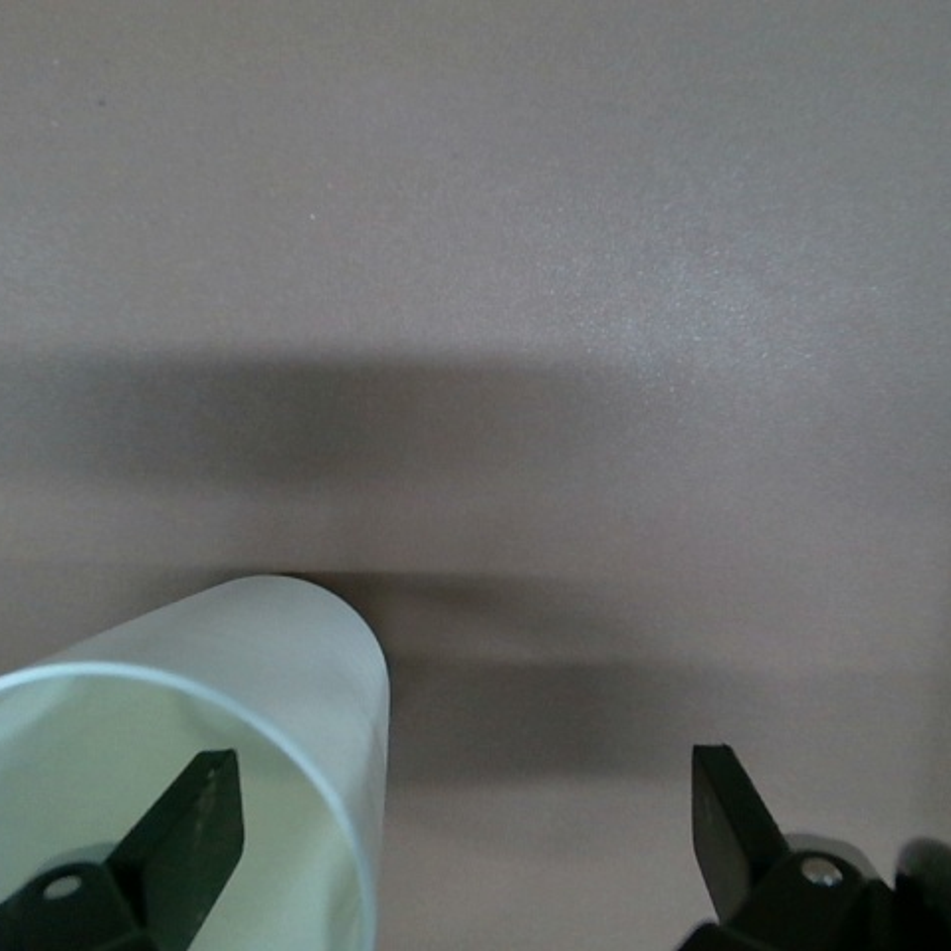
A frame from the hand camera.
Q1. fingers to the white cup how far
Measure in centimetres.
A1. 8.3 cm

